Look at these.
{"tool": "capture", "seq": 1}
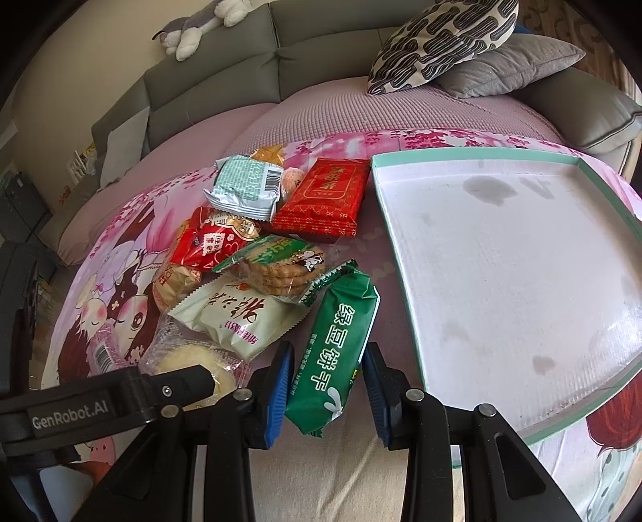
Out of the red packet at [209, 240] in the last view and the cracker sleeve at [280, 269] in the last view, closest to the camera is the cracker sleeve.
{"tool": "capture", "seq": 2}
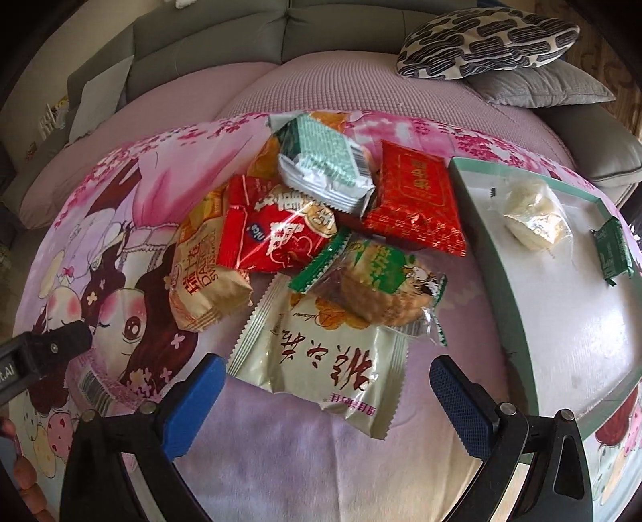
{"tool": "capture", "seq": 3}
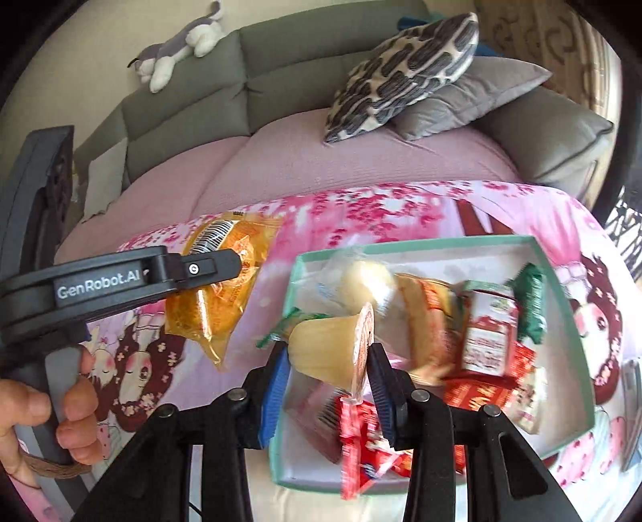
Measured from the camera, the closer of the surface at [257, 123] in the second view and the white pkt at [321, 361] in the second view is the white pkt at [321, 361] in the second view.
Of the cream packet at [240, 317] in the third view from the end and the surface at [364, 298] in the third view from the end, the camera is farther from the cream packet at [240, 317] in the third view from the end.
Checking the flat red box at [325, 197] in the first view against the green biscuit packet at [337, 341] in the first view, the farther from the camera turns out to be the flat red box.
